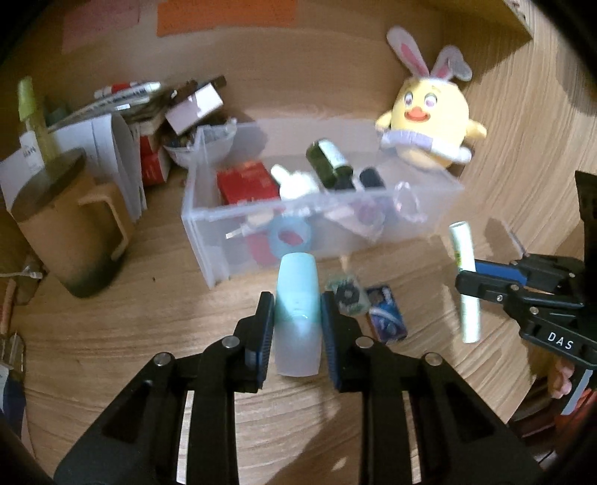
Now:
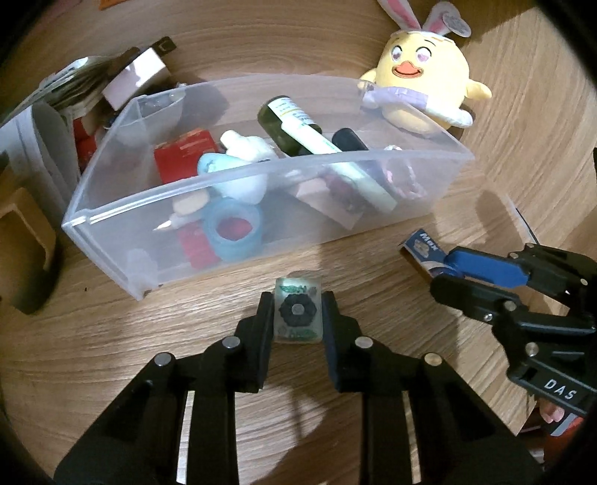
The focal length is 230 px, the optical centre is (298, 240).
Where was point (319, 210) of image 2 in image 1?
[350, 229]
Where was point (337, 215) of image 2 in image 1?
[363, 233]
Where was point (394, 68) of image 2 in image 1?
[406, 112]
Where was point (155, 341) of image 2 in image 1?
[226, 318]
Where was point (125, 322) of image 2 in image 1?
[197, 305]
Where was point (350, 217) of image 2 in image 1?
[371, 235]
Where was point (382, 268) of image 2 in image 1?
[394, 272]
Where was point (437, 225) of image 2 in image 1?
[437, 243]
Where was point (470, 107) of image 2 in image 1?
[470, 143]
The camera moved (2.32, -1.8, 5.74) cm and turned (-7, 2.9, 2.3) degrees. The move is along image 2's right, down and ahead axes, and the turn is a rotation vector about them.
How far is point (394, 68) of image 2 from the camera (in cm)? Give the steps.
In image 1: (406, 112)
Lens distortion: too large to triangulate
Depth: about 23.5 cm
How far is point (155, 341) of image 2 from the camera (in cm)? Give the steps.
In image 1: (226, 318)
Lens distortion: too large to triangulate
Depth: about 10.7 cm
